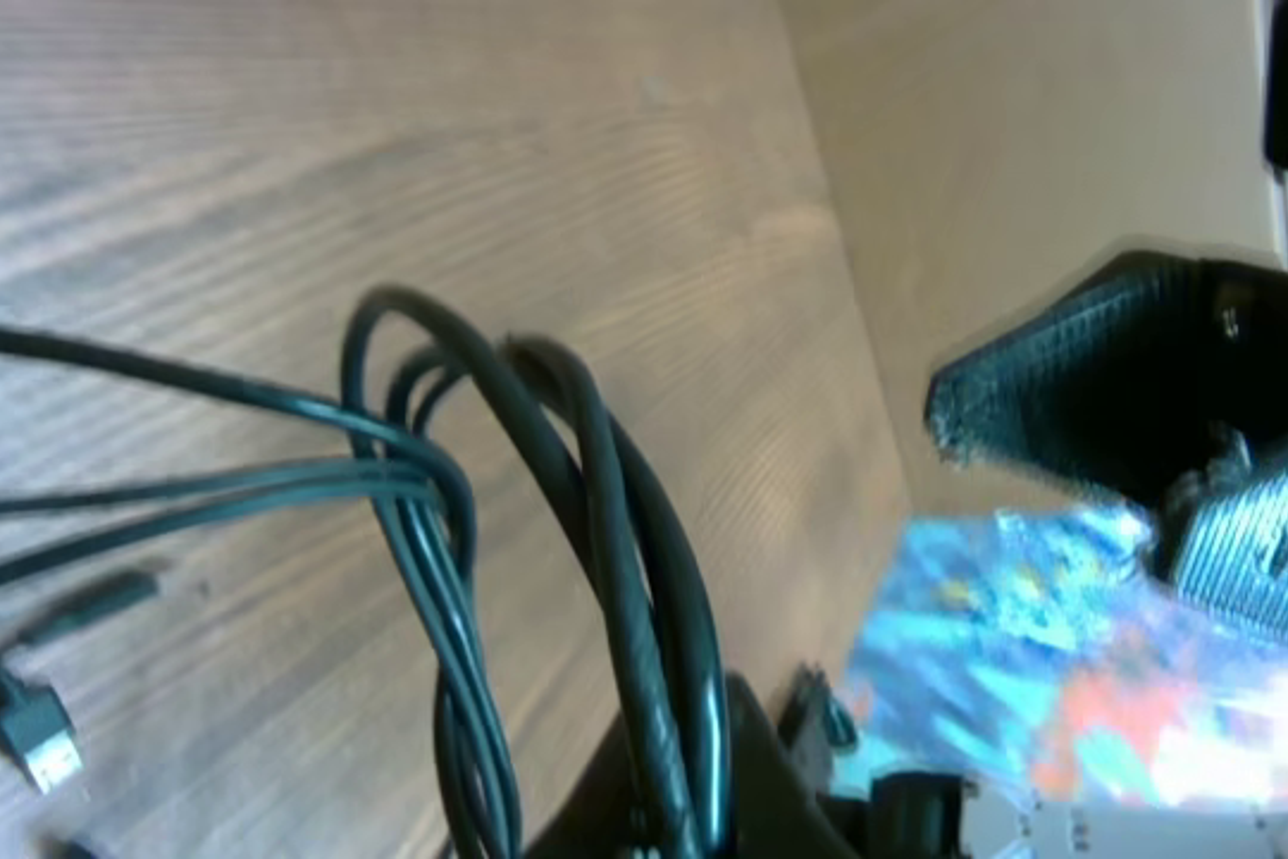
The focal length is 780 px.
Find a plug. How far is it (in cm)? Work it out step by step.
Position in the image: (29, 728)
Opposite edges: (6, 696), (76, 775)
Apparent size = √((76 − 6)² + (775 − 696)²) = 106 px
Physical size ≈ 3.2 cm
Distance = focal length × physical size ÷ apparent size = 780 × 3.2 ÷ 106 = 23.5 cm
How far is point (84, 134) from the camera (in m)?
0.264
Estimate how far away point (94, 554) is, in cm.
25.1
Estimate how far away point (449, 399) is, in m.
0.387
